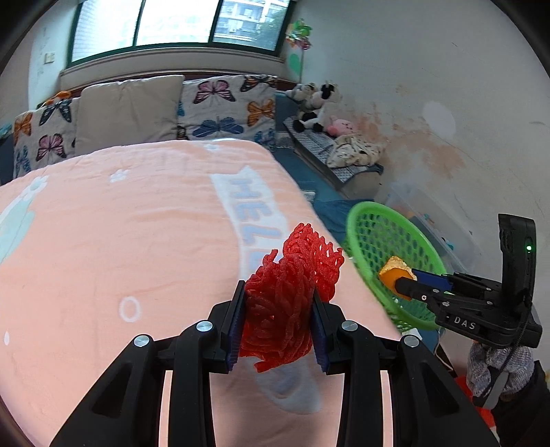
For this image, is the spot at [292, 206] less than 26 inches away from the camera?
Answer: Yes.
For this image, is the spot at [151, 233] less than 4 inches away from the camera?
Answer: No.
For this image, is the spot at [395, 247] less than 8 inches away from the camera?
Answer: No.
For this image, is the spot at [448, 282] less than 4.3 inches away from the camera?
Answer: No.
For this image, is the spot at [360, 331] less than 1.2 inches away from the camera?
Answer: No.
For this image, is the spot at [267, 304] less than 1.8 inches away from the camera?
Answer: No.
